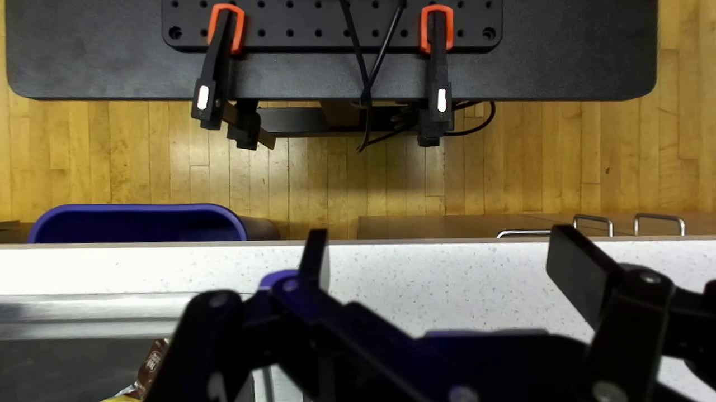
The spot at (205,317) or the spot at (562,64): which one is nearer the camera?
The spot at (205,317)

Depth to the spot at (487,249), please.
0.358 meters

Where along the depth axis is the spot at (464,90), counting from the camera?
0.380 meters

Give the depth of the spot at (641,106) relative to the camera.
1.233 meters

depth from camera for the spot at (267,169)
1.233 meters

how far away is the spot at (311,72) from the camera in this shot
0.376 meters

